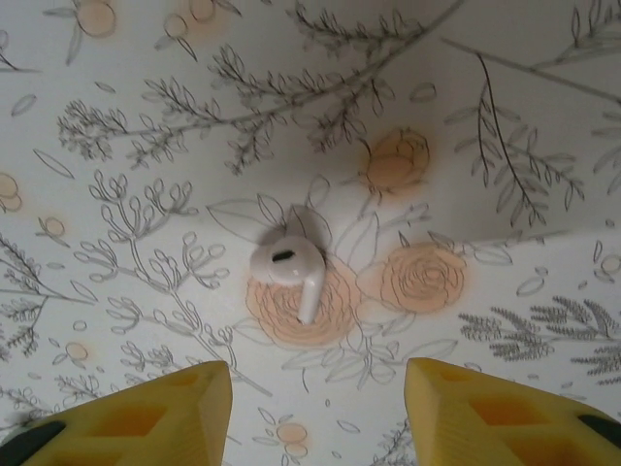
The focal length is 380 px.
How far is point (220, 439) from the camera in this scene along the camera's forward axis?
86 millimetres

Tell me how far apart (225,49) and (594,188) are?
0.11m

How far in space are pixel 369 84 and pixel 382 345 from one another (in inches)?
3.43

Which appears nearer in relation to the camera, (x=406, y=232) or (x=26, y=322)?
(x=406, y=232)

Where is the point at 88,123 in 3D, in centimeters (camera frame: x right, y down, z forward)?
(-6.9, -3.3, 11.5)

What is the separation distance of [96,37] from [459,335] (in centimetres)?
14.5

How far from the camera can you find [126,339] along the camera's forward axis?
0.15m

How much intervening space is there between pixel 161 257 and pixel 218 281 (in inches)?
0.84

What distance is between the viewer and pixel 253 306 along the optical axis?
0.13 metres

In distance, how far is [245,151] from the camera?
0.11 m

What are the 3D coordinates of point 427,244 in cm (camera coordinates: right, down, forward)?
(3.6, 0.4, 11.9)

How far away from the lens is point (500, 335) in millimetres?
128

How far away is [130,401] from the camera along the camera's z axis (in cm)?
7.1

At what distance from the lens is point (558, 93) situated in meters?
0.10

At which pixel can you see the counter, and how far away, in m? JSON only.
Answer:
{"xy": [116, 243], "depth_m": 0.130}

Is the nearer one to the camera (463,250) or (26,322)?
(463,250)

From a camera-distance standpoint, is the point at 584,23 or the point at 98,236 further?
the point at 98,236

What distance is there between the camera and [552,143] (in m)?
0.10
